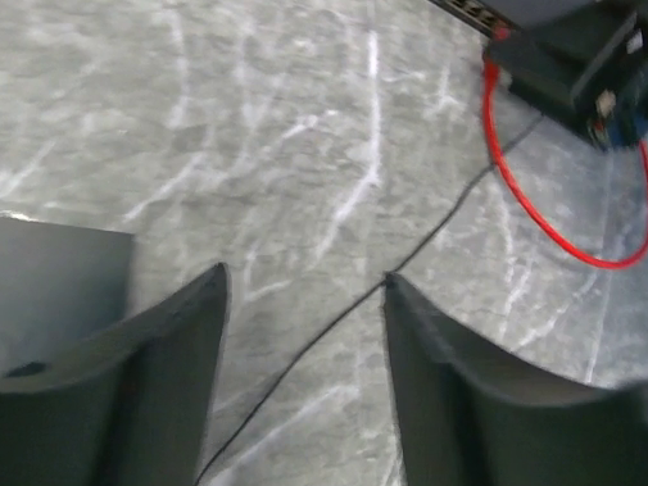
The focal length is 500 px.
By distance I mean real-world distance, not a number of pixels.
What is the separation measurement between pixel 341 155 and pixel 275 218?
6.0cm

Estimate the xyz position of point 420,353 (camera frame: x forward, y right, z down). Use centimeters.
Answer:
(9.8, 1.9, 2.1)

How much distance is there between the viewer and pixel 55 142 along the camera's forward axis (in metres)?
0.23

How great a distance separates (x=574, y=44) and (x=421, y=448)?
27.7cm

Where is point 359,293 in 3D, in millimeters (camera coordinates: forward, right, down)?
(303, 22, 30)

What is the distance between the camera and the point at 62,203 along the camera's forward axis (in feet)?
0.75

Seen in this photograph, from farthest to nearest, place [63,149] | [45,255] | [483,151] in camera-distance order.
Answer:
[483,151]
[63,149]
[45,255]

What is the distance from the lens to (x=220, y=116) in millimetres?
268

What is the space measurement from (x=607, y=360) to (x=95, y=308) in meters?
0.40

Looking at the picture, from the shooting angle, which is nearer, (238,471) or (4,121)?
(4,121)

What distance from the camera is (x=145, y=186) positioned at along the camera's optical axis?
0.25 m

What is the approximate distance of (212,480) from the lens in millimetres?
254

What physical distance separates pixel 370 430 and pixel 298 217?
0.13m

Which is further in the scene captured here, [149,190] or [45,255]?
[149,190]

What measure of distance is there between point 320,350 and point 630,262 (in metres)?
0.29

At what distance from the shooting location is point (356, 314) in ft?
0.99

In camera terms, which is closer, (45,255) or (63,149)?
(45,255)

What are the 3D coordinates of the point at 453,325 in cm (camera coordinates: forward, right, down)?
(10.3, 2.6, 1.7)

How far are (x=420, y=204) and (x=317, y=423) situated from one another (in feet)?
0.49

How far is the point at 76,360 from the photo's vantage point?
81mm

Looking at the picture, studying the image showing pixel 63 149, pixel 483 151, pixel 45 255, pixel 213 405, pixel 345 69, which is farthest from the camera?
pixel 483 151

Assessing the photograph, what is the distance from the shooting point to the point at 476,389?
6.6cm

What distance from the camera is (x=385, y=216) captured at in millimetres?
317
